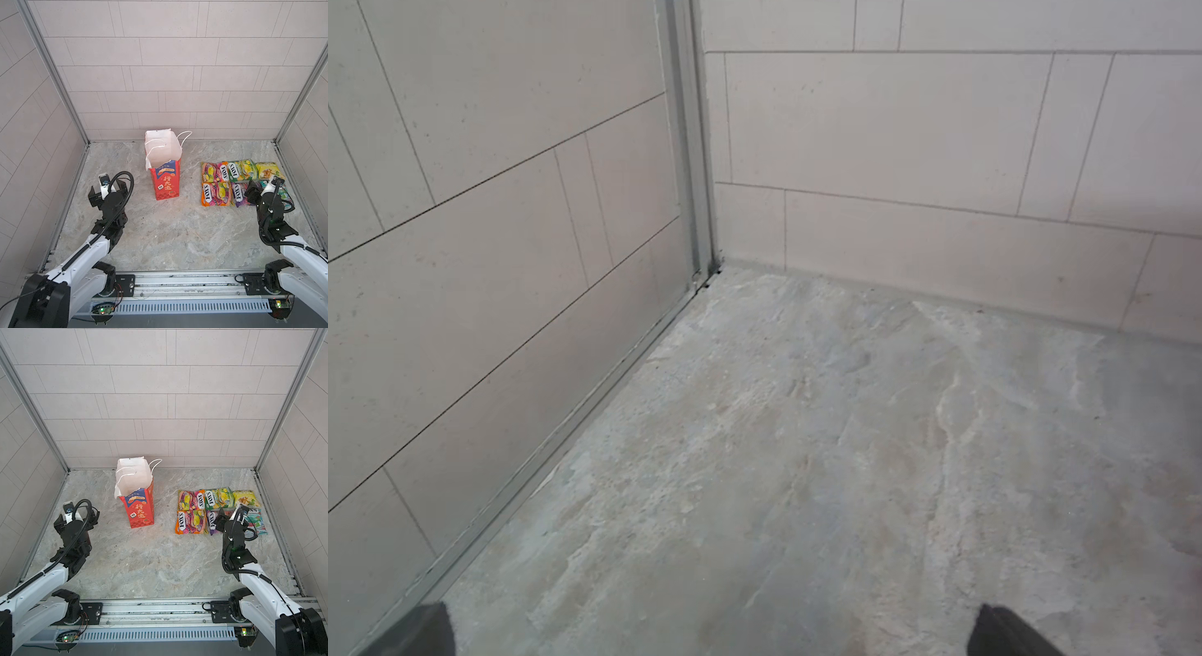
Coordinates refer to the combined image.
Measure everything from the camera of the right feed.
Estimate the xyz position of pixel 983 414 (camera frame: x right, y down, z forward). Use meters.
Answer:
(0.153, 0.058, 0.412)

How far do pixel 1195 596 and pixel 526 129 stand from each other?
0.470m

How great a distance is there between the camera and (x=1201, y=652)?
0.941 feet

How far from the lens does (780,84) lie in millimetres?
518

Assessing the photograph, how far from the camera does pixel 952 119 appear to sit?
1.581ft

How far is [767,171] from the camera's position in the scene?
571mm

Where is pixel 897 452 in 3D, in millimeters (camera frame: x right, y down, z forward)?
(87, 79, 385)

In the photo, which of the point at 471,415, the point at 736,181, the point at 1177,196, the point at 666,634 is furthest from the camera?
the point at 736,181

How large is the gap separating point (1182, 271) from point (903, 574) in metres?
0.346

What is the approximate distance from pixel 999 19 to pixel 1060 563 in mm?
357

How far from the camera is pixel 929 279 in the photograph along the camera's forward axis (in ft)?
1.851

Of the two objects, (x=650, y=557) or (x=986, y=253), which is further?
(x=986, y=253)

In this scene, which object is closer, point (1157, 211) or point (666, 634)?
point (666, 634)

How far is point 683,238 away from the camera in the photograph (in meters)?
0.590

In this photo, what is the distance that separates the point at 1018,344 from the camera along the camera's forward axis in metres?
0.471

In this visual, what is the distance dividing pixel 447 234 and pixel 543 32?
0.147m

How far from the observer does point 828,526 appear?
342mm

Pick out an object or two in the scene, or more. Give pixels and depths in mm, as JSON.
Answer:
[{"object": "bare table", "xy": [758, 474], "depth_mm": 374}]
